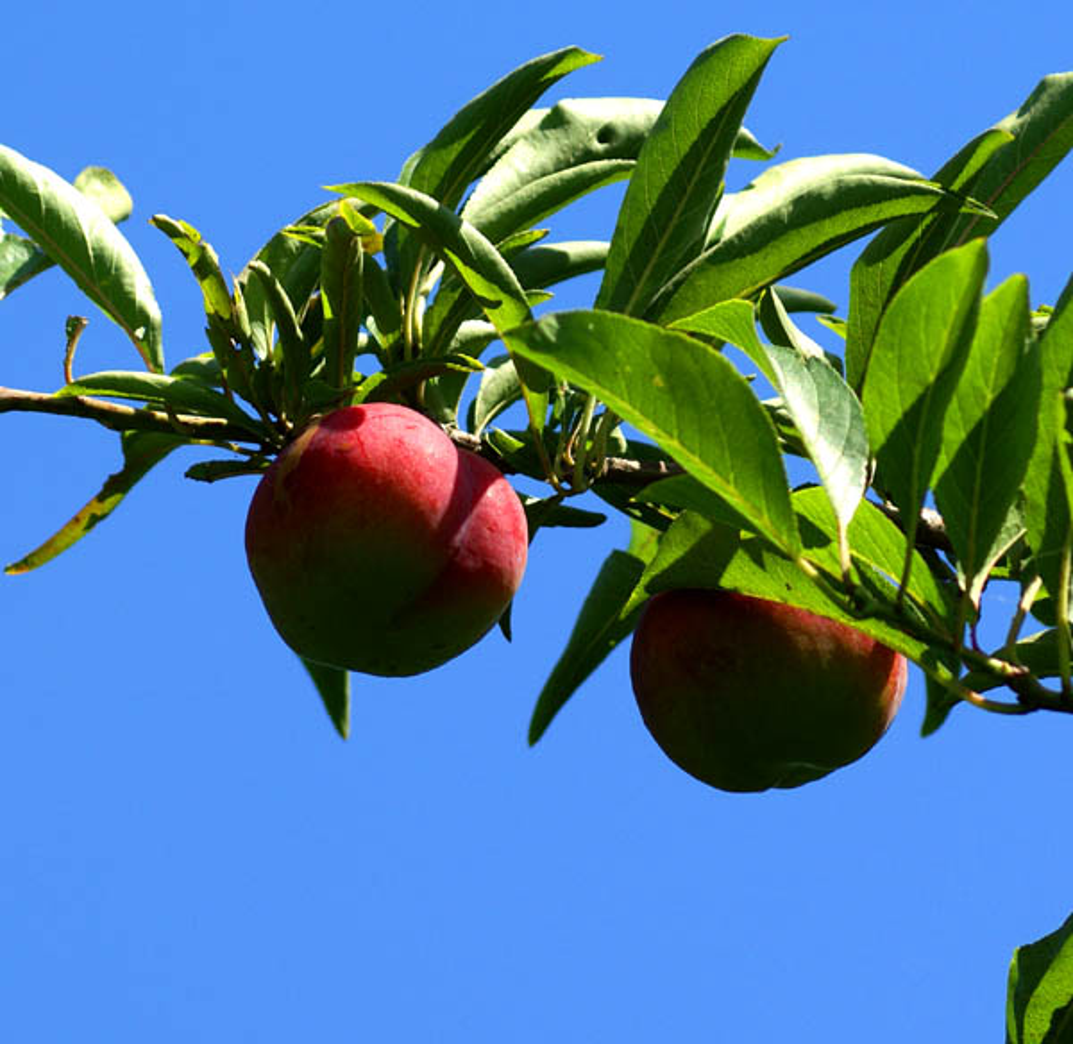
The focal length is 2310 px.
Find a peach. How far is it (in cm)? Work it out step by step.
Pixel: (385, 542)
Edges: (256, 496), (514, 589)
Apparent span = √((514 − 256)² + (589 − 496)²) = 274 px
Actual span ≈ 5.9 cm
Distance from the camera = focal length × actual span ÷ apparent span = 2310 × 5.9 ÷ 274 = 49.7 cm
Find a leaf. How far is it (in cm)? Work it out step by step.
Pixel: (760, 580)
Edges: (660, 540), (950, 673)
Apparent span = √((950 − 660)² + (673 − 540)²) = 319 px
Actual span ≈ 7.0 cm
Distance from the camera = focal length × actual span ÷ apparent span = 2310 × 7.0 ÷ 319 = 50.7 cm
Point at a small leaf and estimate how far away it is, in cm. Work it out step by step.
Pixel: (989, 429)
Edges: (968, 587), (1014, 276)
Apparent span = √((1014 − 968)² + (587 − 276)²) = 314 px
Actual span ≈ 6.1 cm
Distance from the camera = focal length × actual span ÷ apparent span = 2310 × 6.1 ÷ 314 = 44.9 cm
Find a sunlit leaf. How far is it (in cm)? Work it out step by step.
Pixel: (675, 404)
Edges: (549, 315), (796, 530)
Apparent span = √((796 − 549)² + (530 − 315)²) = 327 px
Actual span ≈ 6.0 cm
Distance from the camera = focal length × actual span ÷ apparent span = 2310 × 6.0 ÷ 327 = 42.4 cm
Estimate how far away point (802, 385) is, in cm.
45.7
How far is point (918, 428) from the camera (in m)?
0.446
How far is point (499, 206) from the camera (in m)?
0.538
